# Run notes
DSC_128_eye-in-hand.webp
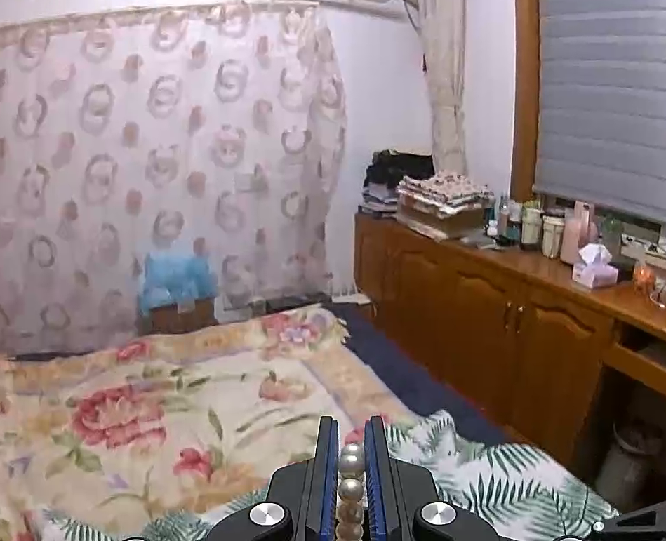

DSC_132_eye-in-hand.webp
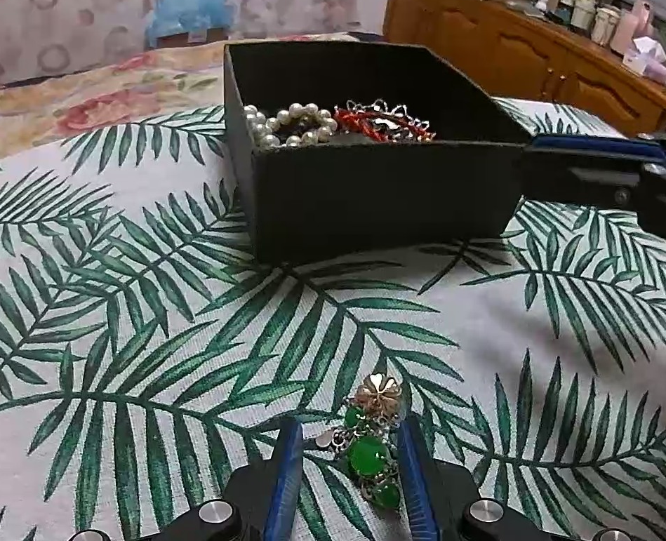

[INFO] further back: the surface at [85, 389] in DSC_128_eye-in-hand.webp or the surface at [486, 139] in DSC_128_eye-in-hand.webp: The surface at [486, 139] in DSC_128_eye-in-hand.webp.
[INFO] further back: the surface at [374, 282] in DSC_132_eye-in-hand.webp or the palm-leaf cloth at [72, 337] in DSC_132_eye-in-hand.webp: The surface at [374, 282] in DSC_132_eye-in-hand.webp.
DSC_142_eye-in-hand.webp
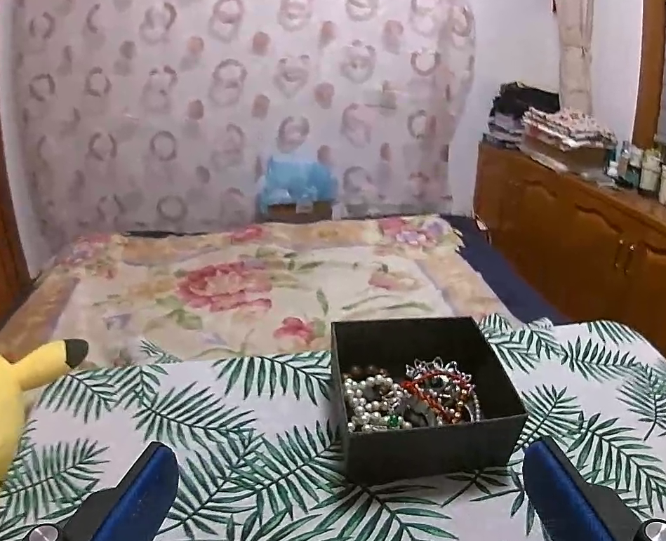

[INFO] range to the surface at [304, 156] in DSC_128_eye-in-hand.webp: 2.15 metres.
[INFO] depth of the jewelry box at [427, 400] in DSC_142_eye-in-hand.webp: 0.32 metres.
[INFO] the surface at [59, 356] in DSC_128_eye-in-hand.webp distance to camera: 1.22 metres.
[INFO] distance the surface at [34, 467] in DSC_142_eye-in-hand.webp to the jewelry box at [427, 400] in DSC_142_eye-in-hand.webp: 0.33 metres.
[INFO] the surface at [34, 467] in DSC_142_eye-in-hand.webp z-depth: 0.27 metres.
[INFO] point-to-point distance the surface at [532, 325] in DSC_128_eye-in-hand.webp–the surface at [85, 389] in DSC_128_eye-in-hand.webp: 1.46 metres.
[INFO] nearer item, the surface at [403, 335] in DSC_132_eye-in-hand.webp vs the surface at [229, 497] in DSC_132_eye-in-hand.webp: The surface at [229, 497] in DSC_132_eye-in-hand.webp.
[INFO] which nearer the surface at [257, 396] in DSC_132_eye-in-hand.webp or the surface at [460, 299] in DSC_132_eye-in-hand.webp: The surface at [257, 396] in DSC_132_eye-in-hand.webp.
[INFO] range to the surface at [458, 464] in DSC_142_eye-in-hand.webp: 0.28 metres.
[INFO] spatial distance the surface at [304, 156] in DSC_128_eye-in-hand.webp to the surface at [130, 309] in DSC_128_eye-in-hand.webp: 1.14 metres.
